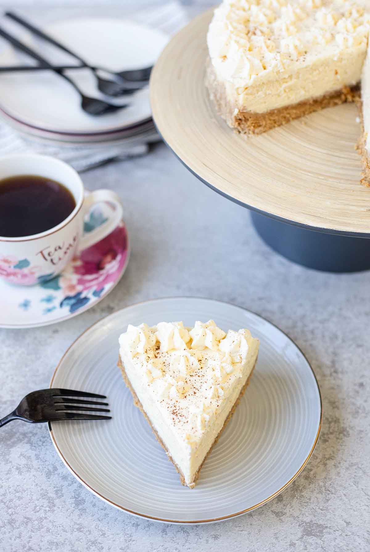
The span of the slice of cheesecake at x=186, y=384 from edge to edge is 8.9 centimetres.
The span of the gray rimmed plate at x=239, y=447 from edge to edge is 20.1 centimetres.
The span of the fork handle at x=43, y=35 from edge to edge is 0.7 centimetres.
The longest measurement of the fork tine at x=77, y=416 is around 4.6 centimetres.
